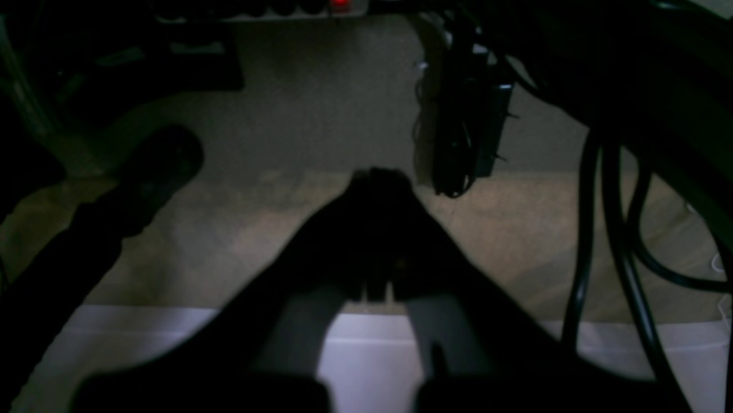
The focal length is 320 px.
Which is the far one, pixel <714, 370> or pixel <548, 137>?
pixel <714, 370>
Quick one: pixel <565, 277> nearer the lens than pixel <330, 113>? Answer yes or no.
no
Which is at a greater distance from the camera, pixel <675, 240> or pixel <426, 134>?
pixel <675, 240>
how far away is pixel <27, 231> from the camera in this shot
around 34.9 inches
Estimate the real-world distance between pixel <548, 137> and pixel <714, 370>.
around 39.7 inches
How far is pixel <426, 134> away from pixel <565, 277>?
around 25.2 inches
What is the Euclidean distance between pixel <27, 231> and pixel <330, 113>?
around 37.5 inches
